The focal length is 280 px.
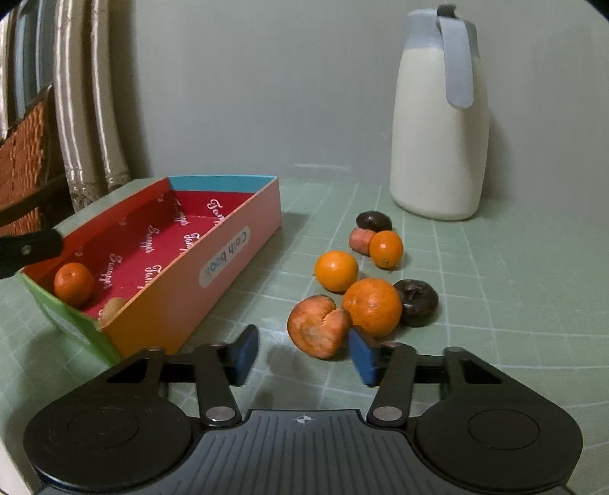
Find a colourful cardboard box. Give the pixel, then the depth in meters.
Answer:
[228, 259], 0.225 meters

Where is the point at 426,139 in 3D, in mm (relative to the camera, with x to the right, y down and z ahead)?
(139, -138, 278)

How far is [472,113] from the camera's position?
0.243 m

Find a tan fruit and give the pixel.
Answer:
(110, 308)

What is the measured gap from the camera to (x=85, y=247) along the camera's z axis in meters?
0.235

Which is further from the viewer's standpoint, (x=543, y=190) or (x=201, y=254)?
(x=543, y=190)

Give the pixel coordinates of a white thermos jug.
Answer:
(441, 121)

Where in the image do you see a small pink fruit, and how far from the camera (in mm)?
[362,240], 256 mm

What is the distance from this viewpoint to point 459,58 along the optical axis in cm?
18.6

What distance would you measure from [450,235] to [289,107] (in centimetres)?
35.5

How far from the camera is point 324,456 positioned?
45 millimetres

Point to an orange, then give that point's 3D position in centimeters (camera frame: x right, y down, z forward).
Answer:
(73, 285), at (-20.4, 2.0, 19.2)

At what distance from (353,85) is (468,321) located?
1.330 feet

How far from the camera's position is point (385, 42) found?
1.131 ft

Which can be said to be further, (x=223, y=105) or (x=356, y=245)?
(x=223, y=105)

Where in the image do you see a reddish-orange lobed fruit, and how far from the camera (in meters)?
(318, 327), 0.158 meters

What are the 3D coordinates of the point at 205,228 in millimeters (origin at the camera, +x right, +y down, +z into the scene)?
(-117, -41, 327)

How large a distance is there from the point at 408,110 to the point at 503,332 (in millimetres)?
254

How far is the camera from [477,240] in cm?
28.2

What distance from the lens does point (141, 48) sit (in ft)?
1.514

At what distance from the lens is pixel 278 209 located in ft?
1.023

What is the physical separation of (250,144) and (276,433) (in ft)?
1.812

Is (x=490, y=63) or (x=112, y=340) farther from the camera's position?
(x=490, y=63)
